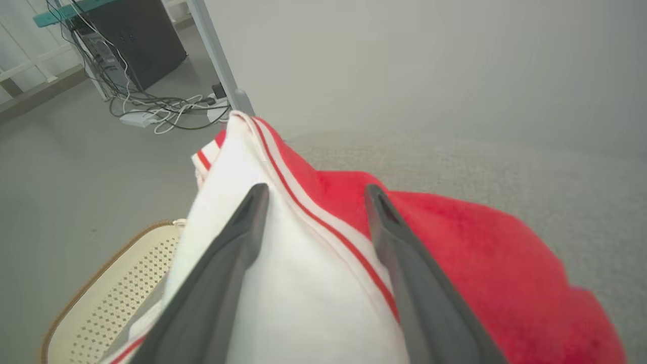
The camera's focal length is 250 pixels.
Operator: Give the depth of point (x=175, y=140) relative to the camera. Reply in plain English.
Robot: From where the picture was taken, point (x=175, y=140) is about 108.6 centimetres away.
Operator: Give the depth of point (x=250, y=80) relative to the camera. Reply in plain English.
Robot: From where the picture was taken, point (x=250, y=80) is about 68.3 centimetres away.
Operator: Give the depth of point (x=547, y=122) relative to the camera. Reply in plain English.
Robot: From where the picture was taken, point (x=547, y=122) is about 44.0 centimetres away.
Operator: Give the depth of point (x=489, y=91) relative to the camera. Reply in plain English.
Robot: From where the picture was taken, point (x=489, y=91) is about 45.0 centimetres away.
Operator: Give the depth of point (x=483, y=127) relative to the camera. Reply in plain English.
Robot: From where the picture was taken, point (x=483, y=127) is about 49.8 centimetres away.
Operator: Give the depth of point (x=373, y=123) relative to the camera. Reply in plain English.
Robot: From where the picture was taken, point (x=373, y=123) is about 60.8 centimetres away.
